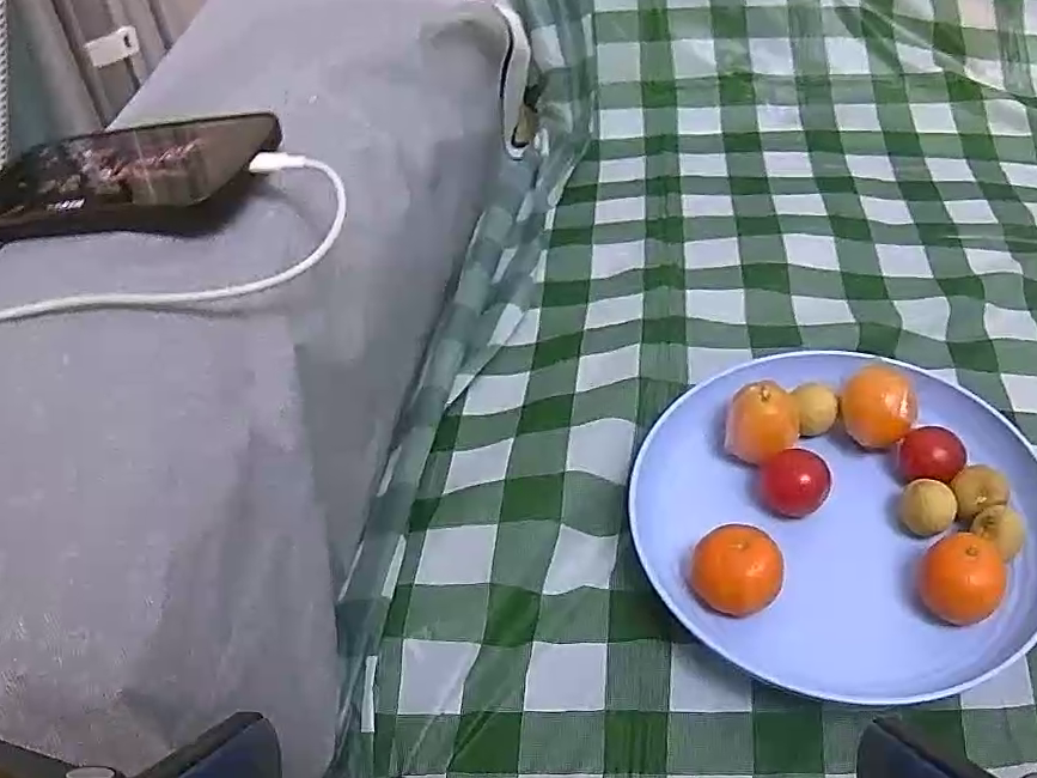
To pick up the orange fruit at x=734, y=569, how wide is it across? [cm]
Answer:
About 3.9 cm.
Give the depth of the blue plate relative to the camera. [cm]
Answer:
Estimated at 35.3 cm.
